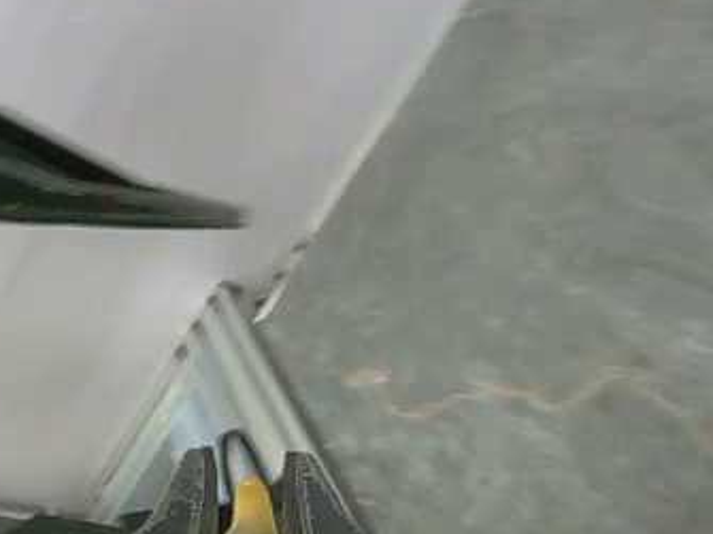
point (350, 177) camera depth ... 25.2 in
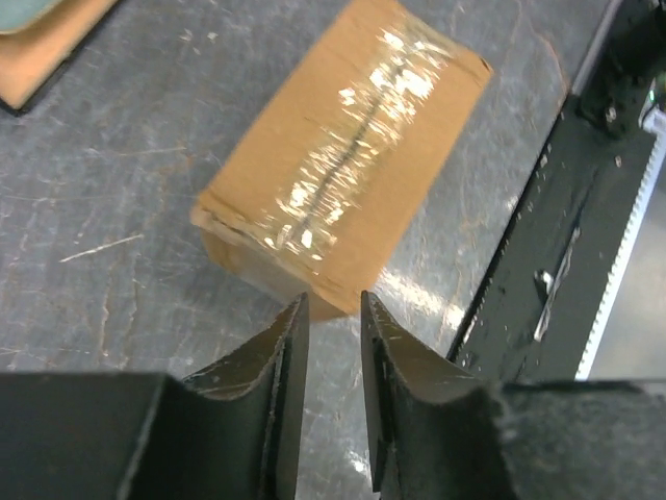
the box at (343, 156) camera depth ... 9.9 in
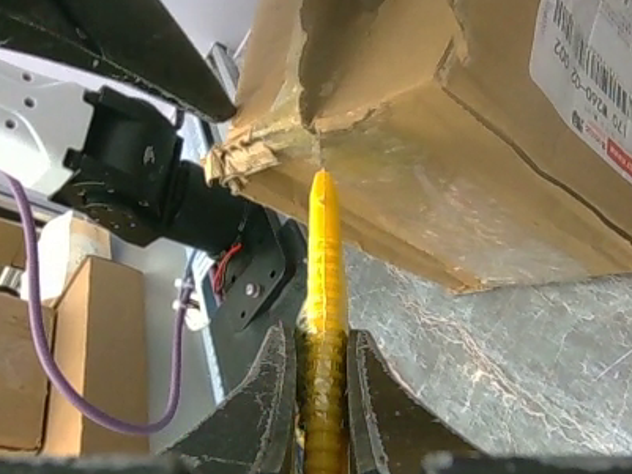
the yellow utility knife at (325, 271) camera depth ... 5.9 in
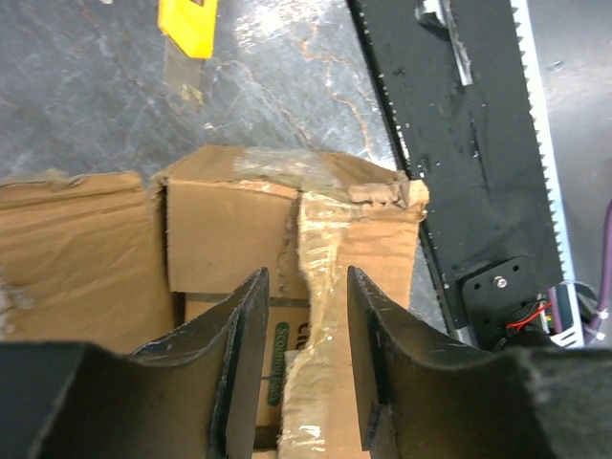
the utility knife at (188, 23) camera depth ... 5.3 in
